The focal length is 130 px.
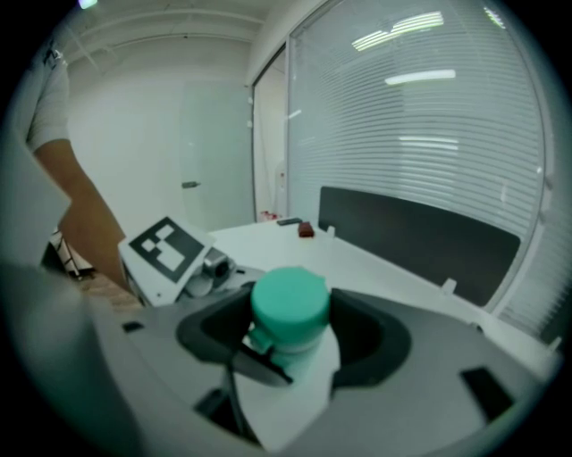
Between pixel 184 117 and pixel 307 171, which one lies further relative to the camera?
pixel 184 117

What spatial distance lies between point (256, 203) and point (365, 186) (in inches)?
62.40

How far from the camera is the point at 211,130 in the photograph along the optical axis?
4.308ft

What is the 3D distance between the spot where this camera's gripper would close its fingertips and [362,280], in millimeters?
389

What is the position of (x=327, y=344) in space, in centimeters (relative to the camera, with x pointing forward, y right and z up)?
(21.6, 8.1, -24.9)

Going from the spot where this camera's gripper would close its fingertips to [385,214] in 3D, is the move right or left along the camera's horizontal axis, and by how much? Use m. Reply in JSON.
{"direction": "right", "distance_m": 0.365}

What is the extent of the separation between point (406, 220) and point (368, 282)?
0.243m

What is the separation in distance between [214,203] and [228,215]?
0.783 ft

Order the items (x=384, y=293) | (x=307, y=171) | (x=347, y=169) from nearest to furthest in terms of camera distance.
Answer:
(x=384, y=293) < (x=347, y=169) < (x=307, y=171)

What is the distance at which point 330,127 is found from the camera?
588 mm

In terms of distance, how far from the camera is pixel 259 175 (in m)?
2.074

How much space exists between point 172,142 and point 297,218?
1698mm

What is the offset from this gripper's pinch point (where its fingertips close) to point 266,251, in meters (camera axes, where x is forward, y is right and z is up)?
(0.453, -0.083, -0.061)

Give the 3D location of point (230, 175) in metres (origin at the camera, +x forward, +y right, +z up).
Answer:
(1.606, -0.750, 0.639)

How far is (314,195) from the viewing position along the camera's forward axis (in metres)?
0.797

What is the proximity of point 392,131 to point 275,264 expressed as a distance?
0.661 m

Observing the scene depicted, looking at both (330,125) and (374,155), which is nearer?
(374,155)

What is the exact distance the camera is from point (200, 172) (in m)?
1.414

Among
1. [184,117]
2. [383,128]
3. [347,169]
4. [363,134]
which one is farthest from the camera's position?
[184,117]

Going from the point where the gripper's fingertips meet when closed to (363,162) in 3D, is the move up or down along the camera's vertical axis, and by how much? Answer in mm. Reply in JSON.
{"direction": "up", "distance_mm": 319}

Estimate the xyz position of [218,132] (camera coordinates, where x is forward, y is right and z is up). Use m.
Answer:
(1.362, -0.859, 1.141)

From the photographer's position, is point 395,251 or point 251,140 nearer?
point 395,251

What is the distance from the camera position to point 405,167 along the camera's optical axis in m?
0.362

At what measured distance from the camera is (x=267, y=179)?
85.90 inches

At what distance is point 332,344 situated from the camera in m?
0.215

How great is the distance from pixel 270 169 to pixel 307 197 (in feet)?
5.089

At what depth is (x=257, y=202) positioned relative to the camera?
2156mm
